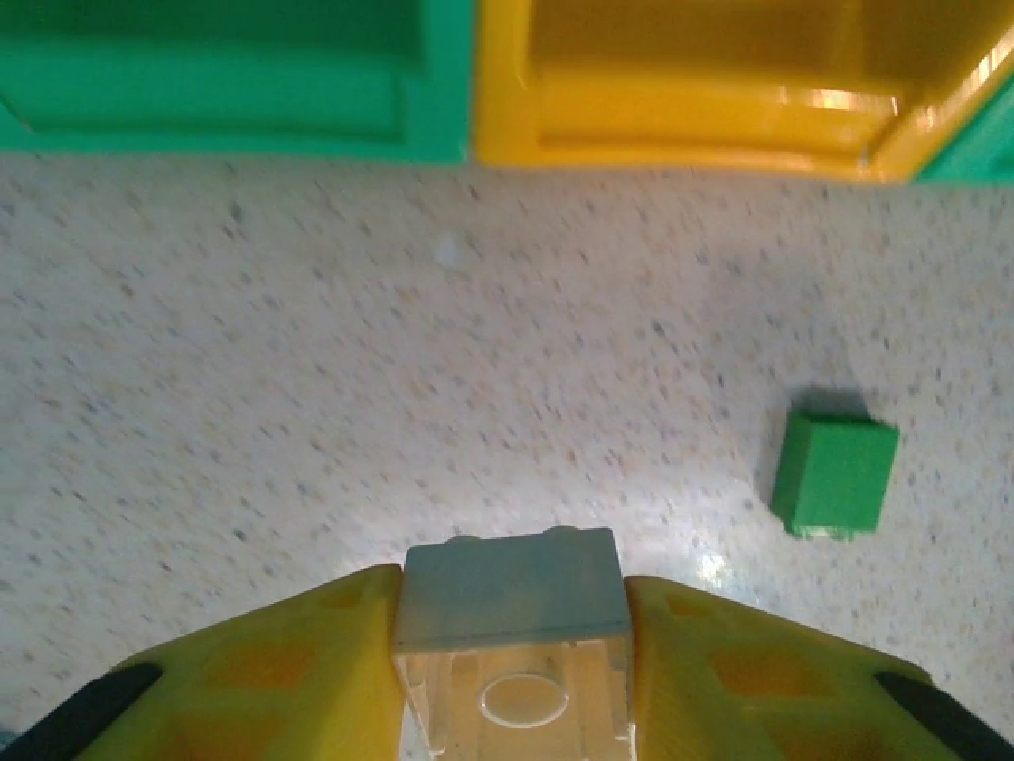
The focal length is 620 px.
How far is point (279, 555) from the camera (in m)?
0.210
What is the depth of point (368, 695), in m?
0.069
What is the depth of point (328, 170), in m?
0.184
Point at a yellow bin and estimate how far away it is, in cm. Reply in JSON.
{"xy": [840, 87], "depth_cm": 14.7}
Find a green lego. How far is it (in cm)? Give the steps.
Location: (835, 460)
Endpoints: (820, 534), (846, 418)
Apparent size = √((846 - 820)² + (534 - 418)²) = 119 px
True size ≈ 4.1 cm
Distance = focal length × true size / apparent size = 620 × 4.1 / 119 = 21.4 cm
